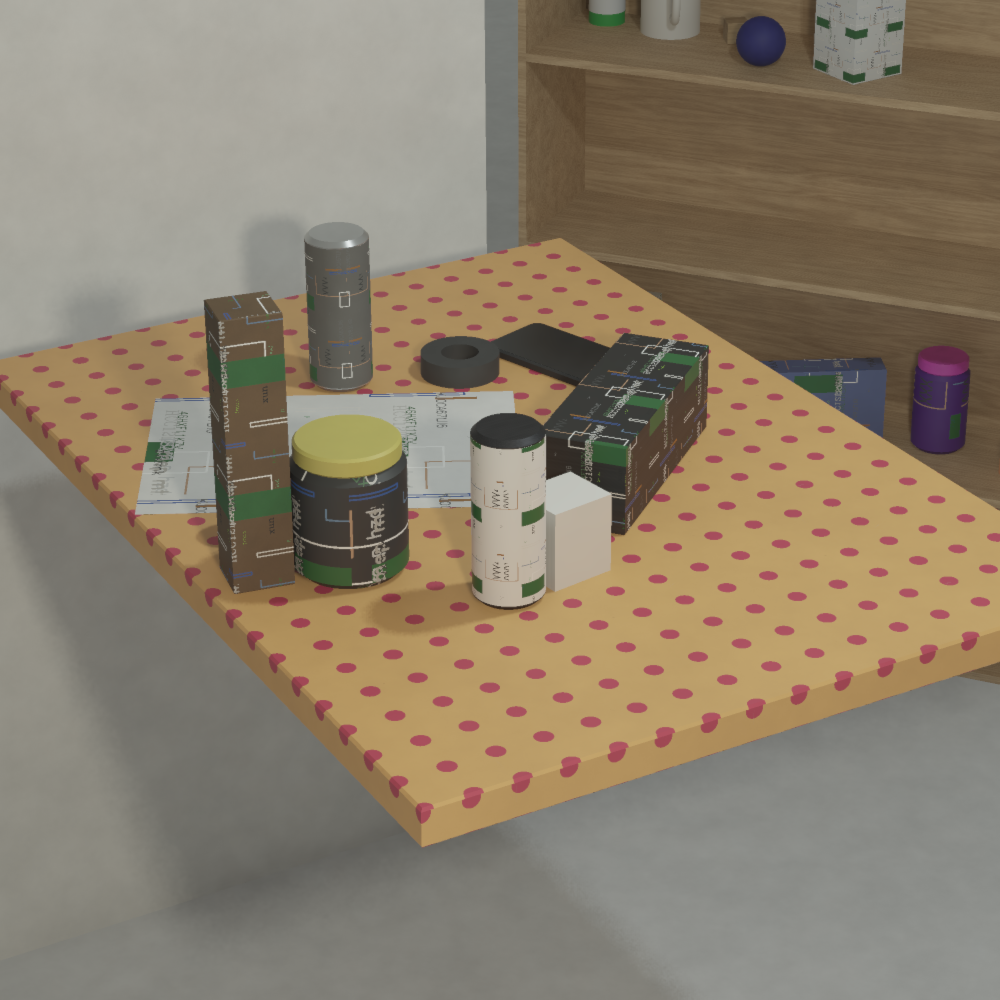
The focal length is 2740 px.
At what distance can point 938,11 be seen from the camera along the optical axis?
315.9 cm

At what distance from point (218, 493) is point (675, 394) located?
1.237ft

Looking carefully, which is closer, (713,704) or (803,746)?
(713,704)

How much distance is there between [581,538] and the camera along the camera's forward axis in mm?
1972

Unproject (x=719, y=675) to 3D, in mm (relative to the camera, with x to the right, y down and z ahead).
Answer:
(150, 120, 1868)

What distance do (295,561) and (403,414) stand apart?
0.29m

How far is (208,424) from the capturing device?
7.313 feet

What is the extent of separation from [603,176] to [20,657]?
1.11 meters

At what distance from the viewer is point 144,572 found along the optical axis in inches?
106.57

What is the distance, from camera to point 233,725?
283.6 centimetres

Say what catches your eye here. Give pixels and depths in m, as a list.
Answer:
- can (338, 306): 2.244 m
- block (576, 531): 1.966 m

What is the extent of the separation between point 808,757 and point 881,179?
69.9cm

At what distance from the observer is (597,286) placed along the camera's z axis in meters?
2.48

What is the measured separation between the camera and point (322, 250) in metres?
2.22

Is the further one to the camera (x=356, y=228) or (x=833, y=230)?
(x=833, y=230)

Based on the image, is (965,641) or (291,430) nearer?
(965,641)

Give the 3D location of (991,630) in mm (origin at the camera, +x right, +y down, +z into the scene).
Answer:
(345, 92, 1922)

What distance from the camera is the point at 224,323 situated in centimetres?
187.9
